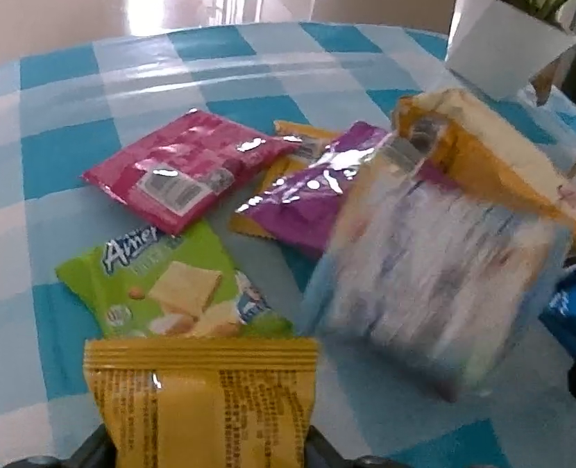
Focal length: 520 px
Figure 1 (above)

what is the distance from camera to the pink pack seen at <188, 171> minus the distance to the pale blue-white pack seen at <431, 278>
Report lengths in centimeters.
About 6.0 cm.
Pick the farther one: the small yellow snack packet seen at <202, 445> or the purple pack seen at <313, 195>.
The purple pack.
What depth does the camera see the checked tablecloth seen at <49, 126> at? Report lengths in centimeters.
About 27.6 cm.
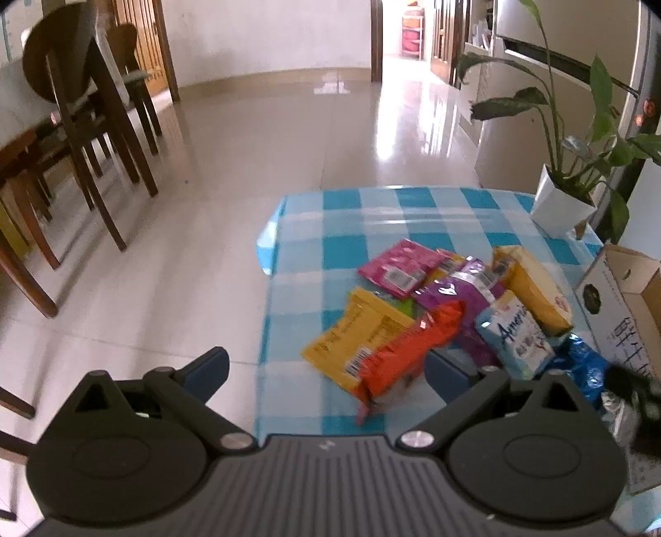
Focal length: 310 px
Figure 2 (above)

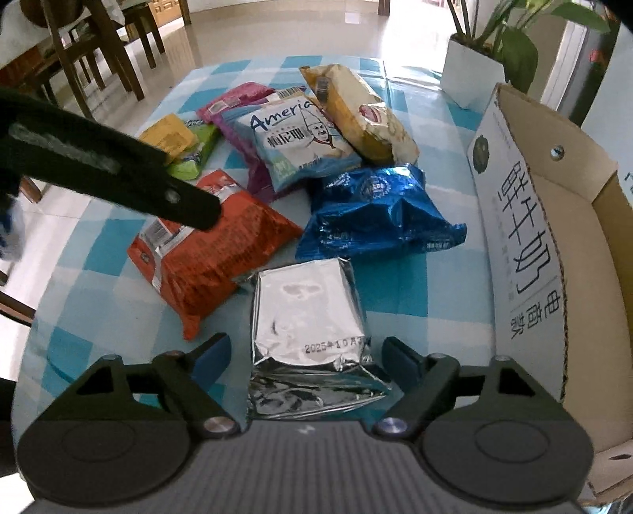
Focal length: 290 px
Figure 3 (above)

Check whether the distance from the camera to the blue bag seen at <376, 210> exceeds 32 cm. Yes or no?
No.
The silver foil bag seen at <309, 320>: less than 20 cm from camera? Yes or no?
Yes.
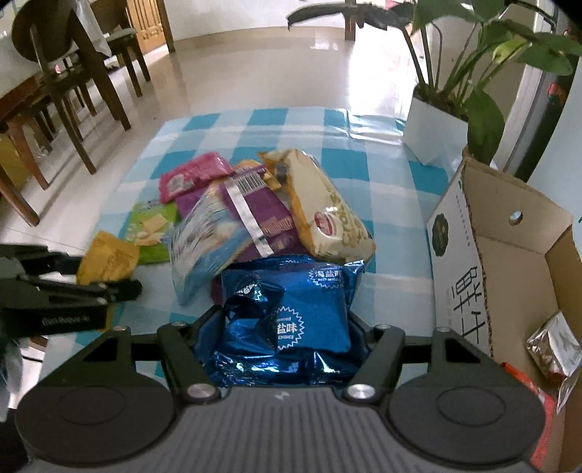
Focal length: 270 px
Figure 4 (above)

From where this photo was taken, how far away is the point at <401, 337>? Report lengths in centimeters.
About 8.4 cm.
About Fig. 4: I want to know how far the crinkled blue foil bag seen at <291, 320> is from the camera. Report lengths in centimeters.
About 11.5 cm.
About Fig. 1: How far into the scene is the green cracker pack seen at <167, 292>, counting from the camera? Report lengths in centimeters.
About 19.4 cm.
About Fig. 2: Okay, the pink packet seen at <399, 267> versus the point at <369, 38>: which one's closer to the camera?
The pink packet seen at <399, 267>.
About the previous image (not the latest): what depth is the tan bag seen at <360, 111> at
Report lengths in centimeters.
About 17.8 cm.
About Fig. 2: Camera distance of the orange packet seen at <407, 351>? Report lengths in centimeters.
About 19.1 cm.
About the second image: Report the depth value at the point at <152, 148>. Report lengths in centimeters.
About 133.7 cm.
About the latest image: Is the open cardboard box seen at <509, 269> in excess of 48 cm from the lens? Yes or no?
No.
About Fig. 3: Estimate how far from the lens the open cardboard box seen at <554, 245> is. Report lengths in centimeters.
About 10.7 cm.
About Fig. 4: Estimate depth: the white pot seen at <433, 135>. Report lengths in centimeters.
About 26.0 cm.
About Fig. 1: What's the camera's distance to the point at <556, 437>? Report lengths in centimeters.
About 19.2 cm.
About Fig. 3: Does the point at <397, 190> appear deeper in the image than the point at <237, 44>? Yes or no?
No.
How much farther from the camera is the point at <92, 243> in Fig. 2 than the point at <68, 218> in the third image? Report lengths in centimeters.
24.6 cm.
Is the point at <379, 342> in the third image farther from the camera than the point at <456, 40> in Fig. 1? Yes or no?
No.
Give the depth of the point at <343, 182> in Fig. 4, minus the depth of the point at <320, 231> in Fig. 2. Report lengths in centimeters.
-12.1 cm.
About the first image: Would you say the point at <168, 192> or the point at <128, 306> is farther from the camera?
The point at <168, 192>.
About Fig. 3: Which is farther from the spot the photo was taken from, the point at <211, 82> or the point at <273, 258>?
The point at <211, 82>.
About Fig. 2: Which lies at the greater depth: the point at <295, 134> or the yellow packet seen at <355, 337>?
The point at <295, 134>.
